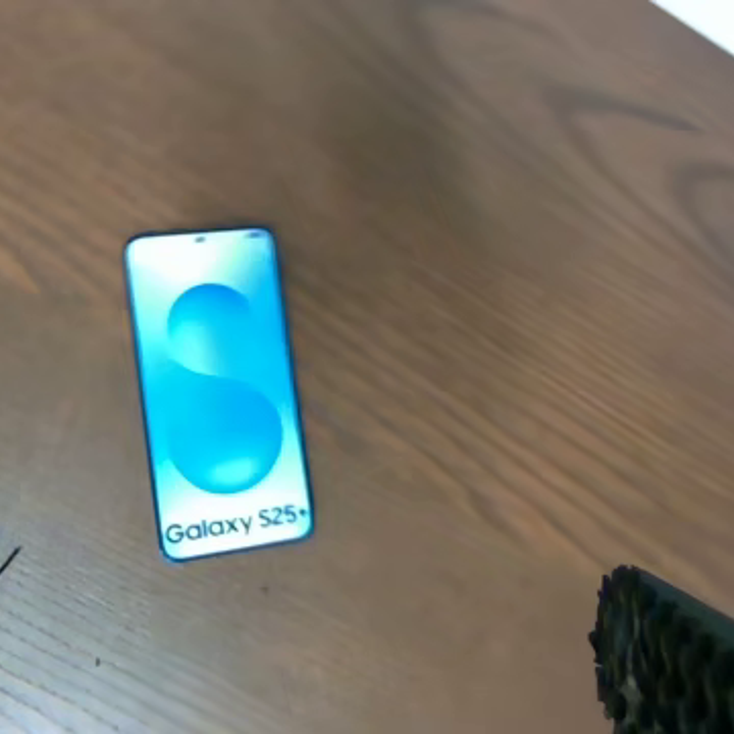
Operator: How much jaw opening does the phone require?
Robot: 7.3 centimeters
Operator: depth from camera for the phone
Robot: 32.0 centimeters
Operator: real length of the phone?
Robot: 15.4 centimeters
